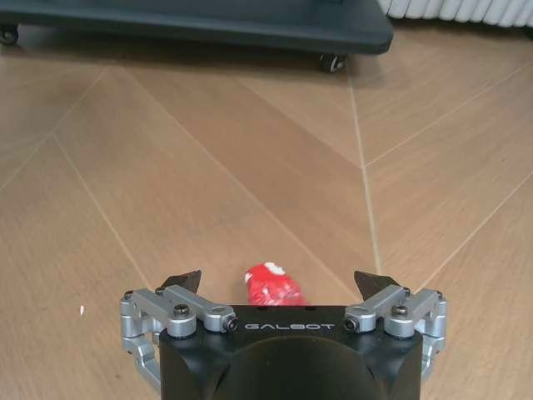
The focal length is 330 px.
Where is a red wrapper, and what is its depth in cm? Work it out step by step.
Location: (271, 286)
Edge pixels: (245, 284), (296, 284)
Apparent span = 296 - 245 = 51 px
True span ≈ 4.2 cm
Distance from the camera = focal length · true span / apparent span = 330 · 4.2 / 51 = 27.2 cm
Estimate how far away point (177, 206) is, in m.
0.358
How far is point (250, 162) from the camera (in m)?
0.410
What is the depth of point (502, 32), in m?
0.737
